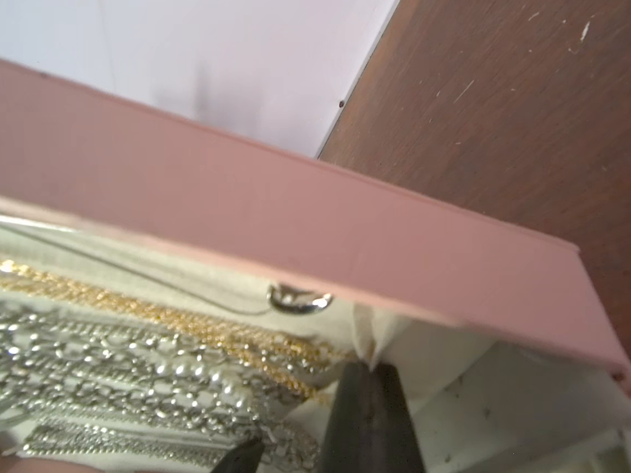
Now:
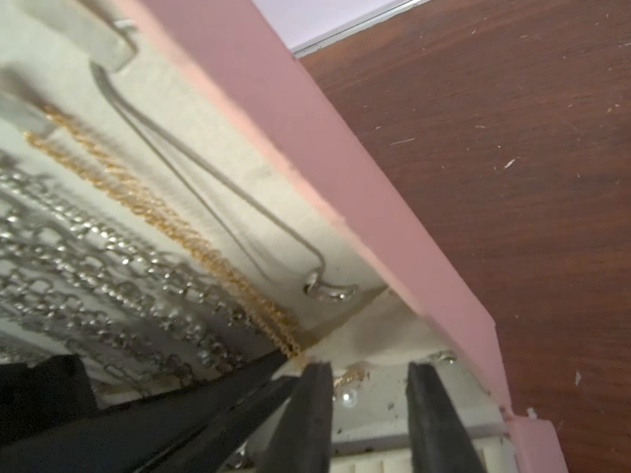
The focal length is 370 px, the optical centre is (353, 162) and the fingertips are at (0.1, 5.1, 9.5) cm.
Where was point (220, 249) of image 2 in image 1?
[176, 305]
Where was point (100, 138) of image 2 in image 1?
[1, 251]
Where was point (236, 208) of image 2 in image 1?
[147, 254]
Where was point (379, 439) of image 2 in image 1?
[488, 461]
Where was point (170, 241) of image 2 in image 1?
[132, 316]
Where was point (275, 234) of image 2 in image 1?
[202, 265]
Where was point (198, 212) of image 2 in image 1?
[124, 278]
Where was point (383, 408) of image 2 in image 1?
[479, 416]
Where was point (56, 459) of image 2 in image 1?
out of view
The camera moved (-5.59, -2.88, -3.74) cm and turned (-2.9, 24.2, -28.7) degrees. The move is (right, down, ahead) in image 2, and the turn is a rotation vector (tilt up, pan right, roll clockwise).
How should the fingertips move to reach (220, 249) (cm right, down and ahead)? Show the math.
In image 1: (176, 305)
Lens distortion: small
With the camera's turn undone = (176, 305) rotated by (2.9, -24.2, 28.7) degrees = (-147, 147)
Shift in x = -147 - 220 = -367 px
Pixels from centre = -147 - 353 = -500 px
Depth = (focal length * move right - pixels from centre * move ahead) / shift = (370 * (-5.59) - (-500) * (-3.74)) / (-367) = (-2068.3 - 1870) / (-367) = -3938.3 / (-367) = 10.7 cm
Right of the camera = (x - centre x) * depth / focal length = (220 - 353) * 10.7 / 370 = -3.8 cm
Down from the camera = (y - centre y) * depth / focal length = (249 - 162) * 10.7 / 370 = 2.5 cm
Offset = (right, down, depth) - fingertips = (-3.8, 2.5, 10.7) - (0.1, 5.1, 9.5) = (-3.9, -2.6, 1.2) cm
If I closed now, would that point be between the fingertips? no
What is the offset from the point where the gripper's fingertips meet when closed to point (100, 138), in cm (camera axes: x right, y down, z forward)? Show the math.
In image 1: (1, 251)
Lens distortion: small
With the camera's turn undone = (1, 251) rotated by (2.9, -24.2, 28.7) degrees = (-546, -105)
Shift in x = -546 - 100 = -646 px
Pixels from centre = -546 - 353 = -899 px
Depth = (focal length * move right - pixels from centre * move ahead) / shift = (370 * (-5.59) - (-899) * (-3.74)) / (-646) = (-2068.3 - 3362.26) / (-646) = -5430.56 / (-646) = 8.4 cm
Right of the camera = (x - centre x) * depth / focal length = (100 - 353) * 8.4 / 370 = -5.7 cm
Down from the camera = (y - centre y) * depth / focal length = (138 - 162) * 8.4 / 370 = -0.5 cm
Offset = (right, down, depth) - fingertips = (-5.7, -0.5, 8.4) - (0.1, 5.1, 9.5) = (-5.8, -5.6, -1.1) cm
If I closed now, would that point be between the fingertips? no
